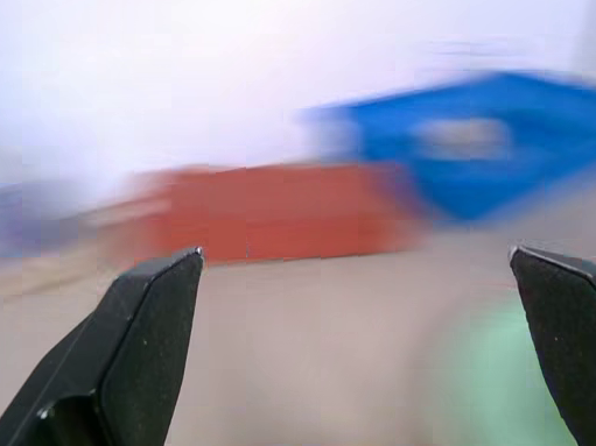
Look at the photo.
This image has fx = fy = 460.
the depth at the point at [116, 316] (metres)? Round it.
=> 0.07
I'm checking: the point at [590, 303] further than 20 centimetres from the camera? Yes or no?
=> No
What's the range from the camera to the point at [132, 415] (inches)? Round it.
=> 3
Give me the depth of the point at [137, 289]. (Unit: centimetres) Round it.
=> 8
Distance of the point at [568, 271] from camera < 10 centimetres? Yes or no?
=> Yes
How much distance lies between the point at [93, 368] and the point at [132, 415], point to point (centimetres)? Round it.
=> 1
